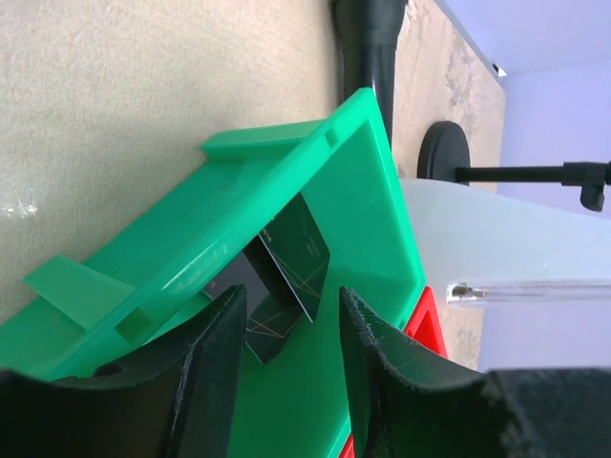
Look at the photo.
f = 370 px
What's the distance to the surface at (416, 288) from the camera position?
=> 20.9 cm
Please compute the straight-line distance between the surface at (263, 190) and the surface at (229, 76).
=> 10.8 cm
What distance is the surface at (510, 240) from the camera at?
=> 25.5 cm
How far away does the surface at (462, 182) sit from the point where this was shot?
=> 40.5 cm
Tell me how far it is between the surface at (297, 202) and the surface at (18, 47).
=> 12.8 cm
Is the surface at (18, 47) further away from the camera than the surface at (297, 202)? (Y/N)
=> N
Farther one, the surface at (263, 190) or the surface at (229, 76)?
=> the surface at (229, 76)
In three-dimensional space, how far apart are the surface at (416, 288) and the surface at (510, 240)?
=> 9.5 cm
